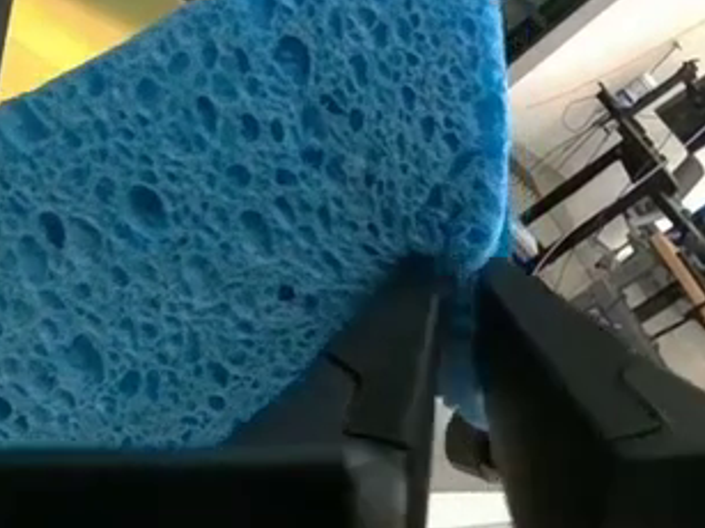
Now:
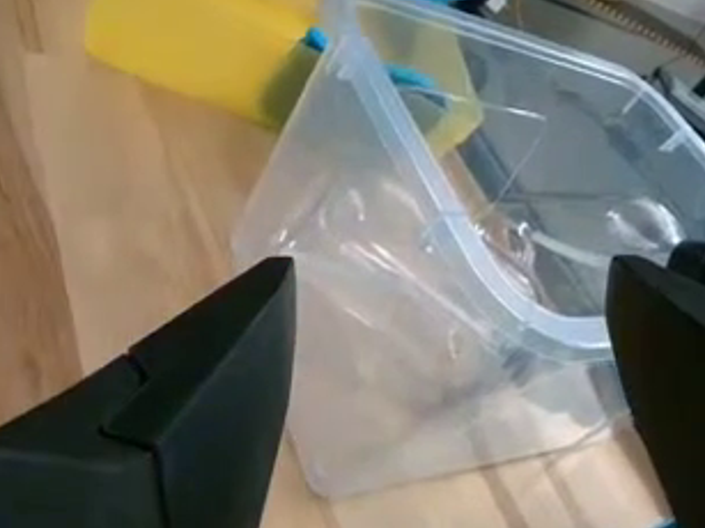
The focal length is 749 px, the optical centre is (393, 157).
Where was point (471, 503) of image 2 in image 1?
out of view
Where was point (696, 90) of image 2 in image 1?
[522, 218]
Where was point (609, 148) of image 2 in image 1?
hidden
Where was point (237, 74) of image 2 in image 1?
hidden
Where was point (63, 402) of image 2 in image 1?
on the gripper
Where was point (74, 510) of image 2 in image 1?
on the gripper
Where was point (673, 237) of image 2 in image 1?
hidden
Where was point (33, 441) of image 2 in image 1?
on the gripper
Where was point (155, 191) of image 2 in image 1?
out of view
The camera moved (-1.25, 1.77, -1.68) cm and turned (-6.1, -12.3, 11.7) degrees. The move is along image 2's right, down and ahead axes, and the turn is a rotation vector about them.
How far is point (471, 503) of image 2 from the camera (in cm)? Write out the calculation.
Same point in image 1: out of view, so can't triangulate
Depth: about 34.8 cm
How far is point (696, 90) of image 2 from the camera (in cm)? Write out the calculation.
Same point in image 1: (522, 218)
Lens distortion: small
Without the rotation = (522, 218) rotated by (6.1, 12.3, -11.7) degrees = (698, 93)
Parallax in y = 93 - 90 = 3 px, too small to triangulate
Depth: about 389.4 cm
